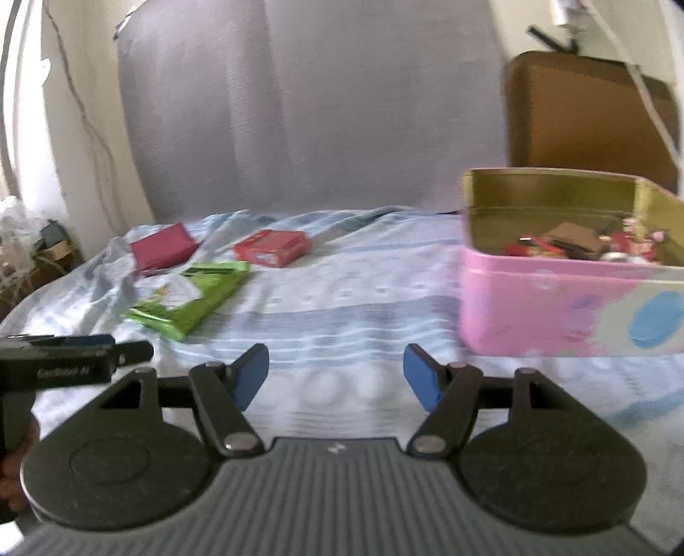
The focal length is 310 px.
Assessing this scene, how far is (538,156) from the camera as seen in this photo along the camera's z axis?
377mm

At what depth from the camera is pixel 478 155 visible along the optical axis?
423mm

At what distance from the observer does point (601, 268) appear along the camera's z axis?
0.430ft

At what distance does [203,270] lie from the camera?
1.136ft

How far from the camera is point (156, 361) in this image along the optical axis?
234 mm

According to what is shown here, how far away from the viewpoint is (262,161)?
0.54 metres

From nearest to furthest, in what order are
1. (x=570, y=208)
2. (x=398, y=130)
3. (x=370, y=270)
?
(x=370, y=270) < (x=570, y=208) < (x=398, y=130)

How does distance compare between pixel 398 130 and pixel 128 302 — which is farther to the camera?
pixel 398 130

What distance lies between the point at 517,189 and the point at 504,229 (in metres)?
0.08

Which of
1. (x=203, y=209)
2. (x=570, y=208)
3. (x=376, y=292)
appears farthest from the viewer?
(x=203, y=209)

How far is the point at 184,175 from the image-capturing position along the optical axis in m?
0.60

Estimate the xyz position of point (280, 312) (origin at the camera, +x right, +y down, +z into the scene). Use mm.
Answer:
(-49, 30, 281)

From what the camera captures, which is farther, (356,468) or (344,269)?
(344,269)

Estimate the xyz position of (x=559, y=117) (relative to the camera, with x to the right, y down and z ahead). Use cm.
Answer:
(33.0, -23.6, 33.1)

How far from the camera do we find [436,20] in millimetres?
333

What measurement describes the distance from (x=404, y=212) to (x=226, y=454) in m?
0.43

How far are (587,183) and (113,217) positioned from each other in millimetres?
1040

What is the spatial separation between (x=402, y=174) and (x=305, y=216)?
170 mm

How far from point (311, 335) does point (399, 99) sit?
38.0 cm

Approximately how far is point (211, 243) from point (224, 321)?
211mm

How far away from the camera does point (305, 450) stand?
0.05 meters

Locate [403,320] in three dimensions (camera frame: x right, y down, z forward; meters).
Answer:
(0.053, 0.032, 0.240)

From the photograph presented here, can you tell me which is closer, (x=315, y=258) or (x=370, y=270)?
(x=370, y=270)
